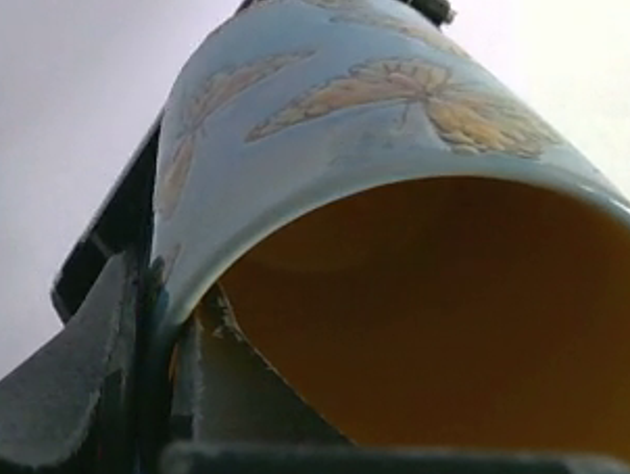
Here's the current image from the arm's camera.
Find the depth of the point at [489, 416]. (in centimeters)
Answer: About 17.1 centimeters from the camera.
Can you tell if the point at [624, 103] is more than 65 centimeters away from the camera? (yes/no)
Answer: yes
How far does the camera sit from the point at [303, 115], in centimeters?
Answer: Looks like 12.5 centimeters.
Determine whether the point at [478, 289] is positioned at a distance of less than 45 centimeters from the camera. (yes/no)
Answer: yes
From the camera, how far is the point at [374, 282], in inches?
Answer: Around 8.1 inches.
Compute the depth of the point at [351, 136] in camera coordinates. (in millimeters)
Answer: Roughly 116 millimeters from the viewpoint.
